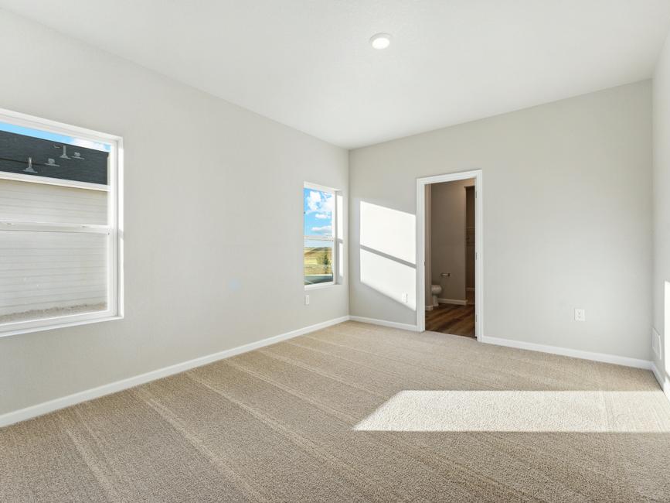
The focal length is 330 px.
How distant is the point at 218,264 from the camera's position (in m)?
3.43

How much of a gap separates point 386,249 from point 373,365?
202cm

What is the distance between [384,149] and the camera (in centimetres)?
491

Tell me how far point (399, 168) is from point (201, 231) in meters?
2.85

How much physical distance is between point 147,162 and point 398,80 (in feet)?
7.80

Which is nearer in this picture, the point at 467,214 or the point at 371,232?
the point at 371,232

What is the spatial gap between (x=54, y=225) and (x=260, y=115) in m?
2.34

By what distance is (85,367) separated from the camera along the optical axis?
2.50m

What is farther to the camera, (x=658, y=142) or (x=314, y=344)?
(x=314, y=344)

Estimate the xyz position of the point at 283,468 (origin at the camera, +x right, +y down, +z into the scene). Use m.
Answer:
(-0.27, 1.13, 1.74)

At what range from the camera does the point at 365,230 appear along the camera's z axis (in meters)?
5.10

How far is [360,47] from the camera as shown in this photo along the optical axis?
260 centimetres

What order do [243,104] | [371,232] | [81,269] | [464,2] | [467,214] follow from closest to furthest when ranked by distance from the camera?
[464,2] → [81,269] → [243,104] → [371,232] → [467,214]

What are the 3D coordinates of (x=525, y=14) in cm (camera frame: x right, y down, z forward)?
(127, -158, 225)

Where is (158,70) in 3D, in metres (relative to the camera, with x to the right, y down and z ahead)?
(-1.54, -1.59, 2.90)

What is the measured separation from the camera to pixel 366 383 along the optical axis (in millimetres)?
2838

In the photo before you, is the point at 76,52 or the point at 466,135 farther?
the point at 466,135

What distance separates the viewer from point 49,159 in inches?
95.1

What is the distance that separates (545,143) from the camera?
3633 mm

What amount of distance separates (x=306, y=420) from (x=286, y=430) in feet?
0.56

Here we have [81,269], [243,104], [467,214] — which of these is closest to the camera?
[81,269]

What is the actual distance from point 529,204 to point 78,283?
4.40m

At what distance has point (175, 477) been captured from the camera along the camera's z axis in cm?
167
